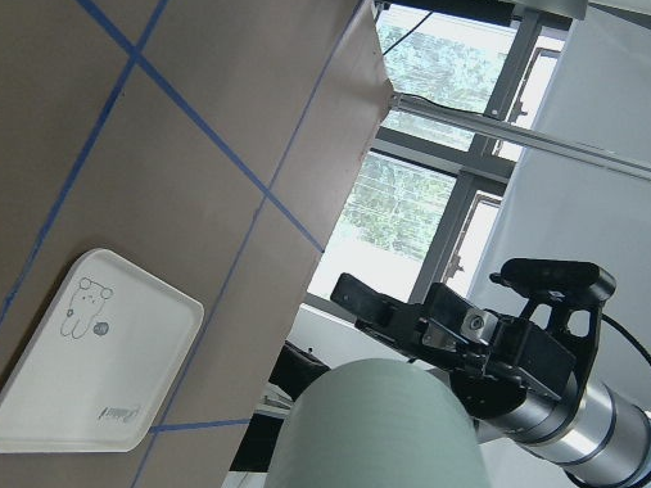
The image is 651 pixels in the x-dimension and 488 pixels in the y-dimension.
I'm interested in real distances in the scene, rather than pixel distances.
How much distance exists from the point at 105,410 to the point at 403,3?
881mm

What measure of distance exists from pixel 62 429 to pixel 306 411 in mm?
605

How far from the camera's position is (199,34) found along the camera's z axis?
0.656 meters

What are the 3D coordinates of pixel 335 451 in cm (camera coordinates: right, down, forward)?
(0.2, 4.8, 13.6)

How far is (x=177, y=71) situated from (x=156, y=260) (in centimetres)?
22.8

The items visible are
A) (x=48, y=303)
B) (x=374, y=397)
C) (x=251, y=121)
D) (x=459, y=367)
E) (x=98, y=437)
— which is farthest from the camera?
(x=251, y=121)

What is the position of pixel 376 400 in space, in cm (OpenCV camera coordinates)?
(1.3, 4.1, 15.5)

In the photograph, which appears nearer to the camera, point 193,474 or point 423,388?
point 423,388

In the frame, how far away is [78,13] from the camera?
1.646 ft

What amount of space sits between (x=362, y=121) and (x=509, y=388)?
91.8cm

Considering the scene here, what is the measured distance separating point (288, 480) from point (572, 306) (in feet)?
1.171

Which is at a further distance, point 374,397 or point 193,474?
point 193,474

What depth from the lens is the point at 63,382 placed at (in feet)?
2.109

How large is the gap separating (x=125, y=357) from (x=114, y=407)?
0.236ft

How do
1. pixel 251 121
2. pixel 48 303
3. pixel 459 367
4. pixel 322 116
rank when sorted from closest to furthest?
pixel 459 367 < pixel 48 303 < pixel 251 121 < pixel 322 116

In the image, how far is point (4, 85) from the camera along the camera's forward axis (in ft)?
1.513

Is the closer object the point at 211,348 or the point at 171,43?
the point at 171,43

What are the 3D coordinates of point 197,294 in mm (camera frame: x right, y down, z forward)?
(-185, 73, 858)

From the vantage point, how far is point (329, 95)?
3.394ft

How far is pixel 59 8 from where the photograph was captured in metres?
0.482

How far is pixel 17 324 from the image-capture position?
1.835ft

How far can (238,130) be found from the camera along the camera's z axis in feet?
2.625

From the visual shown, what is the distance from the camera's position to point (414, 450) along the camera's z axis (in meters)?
0.133
